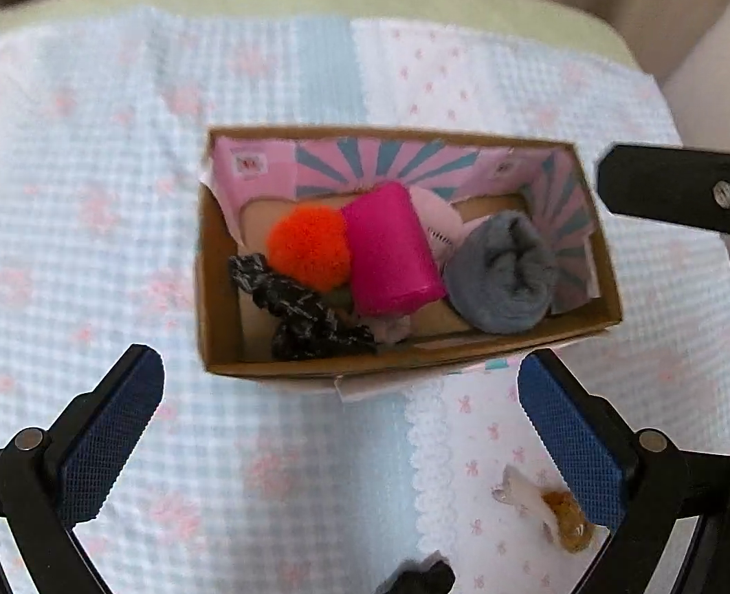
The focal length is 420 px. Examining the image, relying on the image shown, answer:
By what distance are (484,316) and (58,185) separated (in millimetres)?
394

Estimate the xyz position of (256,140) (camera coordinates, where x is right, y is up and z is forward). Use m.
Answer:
(-0.077, 0.110, 0.280)

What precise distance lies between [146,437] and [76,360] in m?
0.086

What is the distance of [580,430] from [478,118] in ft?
1.342

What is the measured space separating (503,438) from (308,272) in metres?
0.221

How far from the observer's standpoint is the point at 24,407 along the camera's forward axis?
26.7cm

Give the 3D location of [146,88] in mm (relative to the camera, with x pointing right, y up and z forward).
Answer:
(-224, 207, 353)

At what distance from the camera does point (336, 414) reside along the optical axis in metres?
0.327

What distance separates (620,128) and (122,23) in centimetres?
65.0

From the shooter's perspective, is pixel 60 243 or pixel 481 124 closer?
pixel 60 243

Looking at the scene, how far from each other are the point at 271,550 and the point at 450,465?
6.35 inches

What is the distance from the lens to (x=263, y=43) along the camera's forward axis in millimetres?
392

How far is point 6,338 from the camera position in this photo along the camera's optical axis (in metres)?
0.274

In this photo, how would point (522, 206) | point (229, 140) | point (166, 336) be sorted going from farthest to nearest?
point (522, 206) → point (166, 336) → point (229, 140)

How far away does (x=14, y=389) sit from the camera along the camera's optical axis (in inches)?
10.53

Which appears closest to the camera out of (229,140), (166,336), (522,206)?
(229,140)

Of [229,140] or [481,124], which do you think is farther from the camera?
[481,124]

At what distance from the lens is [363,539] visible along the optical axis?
307 mm

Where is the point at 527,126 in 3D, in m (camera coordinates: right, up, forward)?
(0.187, 0.186, 0.427)

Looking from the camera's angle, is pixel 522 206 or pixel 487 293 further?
pixel 522 206

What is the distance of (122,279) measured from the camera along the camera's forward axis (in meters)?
0.313

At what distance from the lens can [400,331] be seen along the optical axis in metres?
0.335

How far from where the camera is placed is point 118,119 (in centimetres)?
34.1
